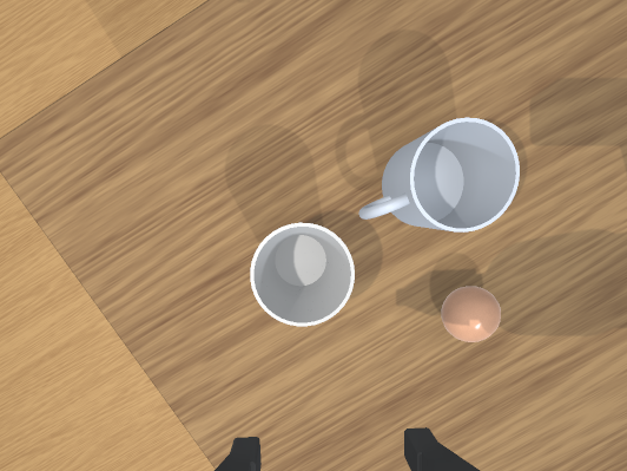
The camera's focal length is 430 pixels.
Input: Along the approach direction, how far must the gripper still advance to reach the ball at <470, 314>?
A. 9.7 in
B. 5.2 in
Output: A.
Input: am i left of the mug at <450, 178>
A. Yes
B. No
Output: A.
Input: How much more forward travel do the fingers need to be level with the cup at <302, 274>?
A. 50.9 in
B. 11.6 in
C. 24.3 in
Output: B.
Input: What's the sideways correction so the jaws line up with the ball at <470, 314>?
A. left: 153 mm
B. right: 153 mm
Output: B.
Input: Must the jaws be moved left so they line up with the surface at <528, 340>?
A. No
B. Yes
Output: A.
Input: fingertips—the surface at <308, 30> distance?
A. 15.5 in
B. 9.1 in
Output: A.
